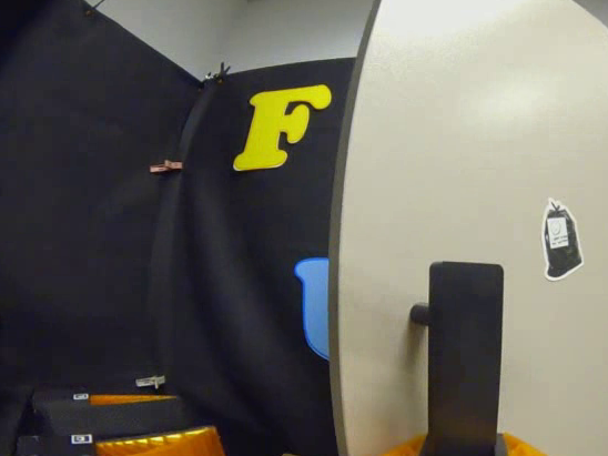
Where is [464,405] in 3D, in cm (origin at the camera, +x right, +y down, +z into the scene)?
(5.0, 6.9, 9.8)

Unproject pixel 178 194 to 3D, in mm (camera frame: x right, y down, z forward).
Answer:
(-359, -109, 950)

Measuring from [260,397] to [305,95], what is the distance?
0.87 metres

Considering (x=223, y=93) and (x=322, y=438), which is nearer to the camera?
(x=322, y=438)

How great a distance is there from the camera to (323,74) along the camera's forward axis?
3.005ft

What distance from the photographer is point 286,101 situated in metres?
0.93

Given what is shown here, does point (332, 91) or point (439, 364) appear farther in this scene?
point (332, 91)

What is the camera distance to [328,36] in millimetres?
1053

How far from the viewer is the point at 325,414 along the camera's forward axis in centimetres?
74.8

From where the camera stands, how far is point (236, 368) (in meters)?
0.83

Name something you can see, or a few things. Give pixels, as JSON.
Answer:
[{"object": "cabinet door", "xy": [506, 233]}]

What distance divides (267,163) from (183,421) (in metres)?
0.79

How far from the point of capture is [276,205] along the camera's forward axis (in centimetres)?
87.3

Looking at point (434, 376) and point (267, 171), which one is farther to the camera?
point (267, 171)

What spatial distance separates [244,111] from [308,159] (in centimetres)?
28.5

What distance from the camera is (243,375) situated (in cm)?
82.8

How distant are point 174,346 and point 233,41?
3.753 feet

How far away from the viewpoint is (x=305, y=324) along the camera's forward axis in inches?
31.29
